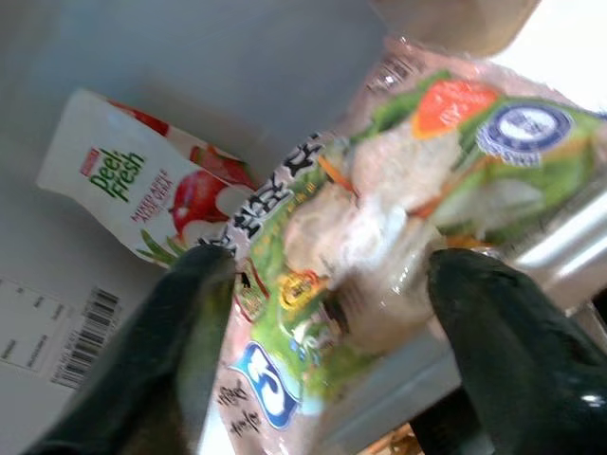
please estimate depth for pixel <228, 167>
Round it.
10 inches.
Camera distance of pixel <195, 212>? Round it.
9 inches.
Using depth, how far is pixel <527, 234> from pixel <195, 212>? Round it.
7 inches.
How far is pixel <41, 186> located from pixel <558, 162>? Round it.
10 inches.
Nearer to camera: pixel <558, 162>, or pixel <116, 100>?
Pixel <558, 162>.
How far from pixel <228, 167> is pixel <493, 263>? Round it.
8 inches.
